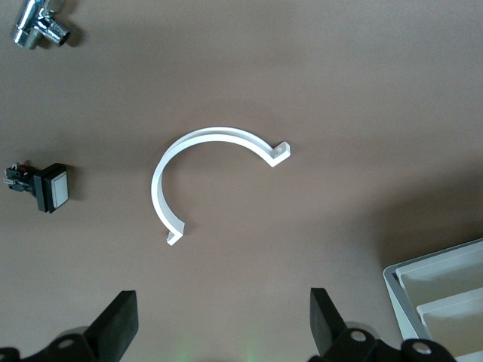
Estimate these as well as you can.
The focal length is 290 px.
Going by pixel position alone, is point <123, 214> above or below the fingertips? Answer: above
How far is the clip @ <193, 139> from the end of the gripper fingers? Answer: 18.9 cm
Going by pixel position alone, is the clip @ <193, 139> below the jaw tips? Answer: no
